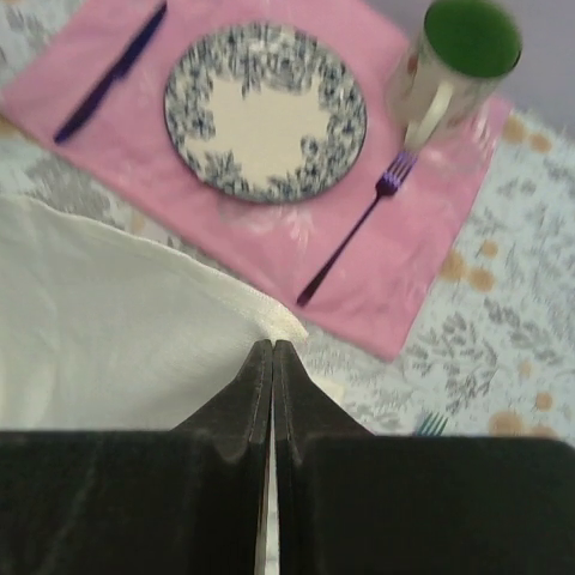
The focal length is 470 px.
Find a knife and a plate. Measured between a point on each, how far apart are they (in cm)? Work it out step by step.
Knife: at (129, 56), depth ~ 50.9 cm
Plate: at (266, 107), depth ~ 51.5 cm
Offset across the image ~ 15.8 cm
Depth offset = 51.5 - 50.9 = 0.6 cm
Total distance = sqrt(offset across the image**2 + depth offset**2) = sqrt(15.8**2 + 0.6**2) = 15.8 cm
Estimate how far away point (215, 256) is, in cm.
46.8
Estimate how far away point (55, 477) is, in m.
0.032
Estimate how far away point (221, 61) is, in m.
0.517
